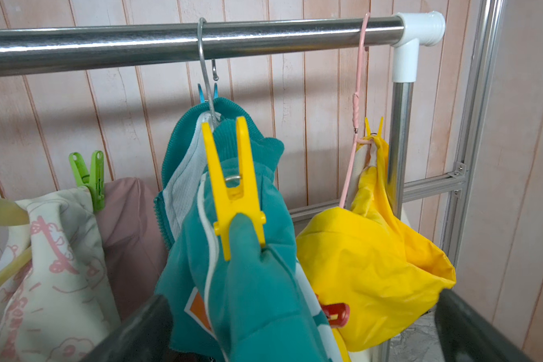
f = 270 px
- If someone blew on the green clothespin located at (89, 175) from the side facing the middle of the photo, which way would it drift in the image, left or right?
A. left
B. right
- A
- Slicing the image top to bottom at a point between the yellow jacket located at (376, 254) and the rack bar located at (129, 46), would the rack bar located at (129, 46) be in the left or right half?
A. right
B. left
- B
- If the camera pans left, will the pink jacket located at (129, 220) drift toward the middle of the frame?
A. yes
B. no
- A
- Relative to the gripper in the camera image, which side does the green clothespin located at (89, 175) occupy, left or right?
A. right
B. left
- B
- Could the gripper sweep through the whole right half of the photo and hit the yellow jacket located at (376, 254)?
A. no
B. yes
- B
